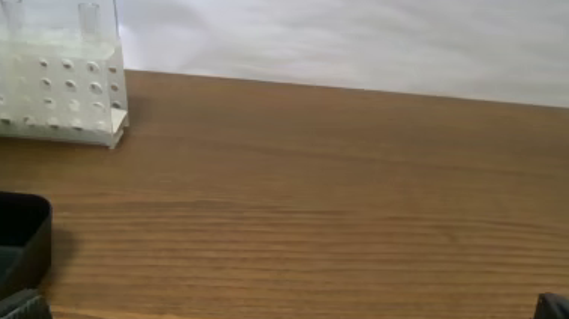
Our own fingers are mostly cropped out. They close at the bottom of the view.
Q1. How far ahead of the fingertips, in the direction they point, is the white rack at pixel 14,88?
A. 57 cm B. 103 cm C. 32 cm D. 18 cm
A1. C

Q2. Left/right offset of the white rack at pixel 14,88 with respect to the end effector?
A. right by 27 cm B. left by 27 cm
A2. B

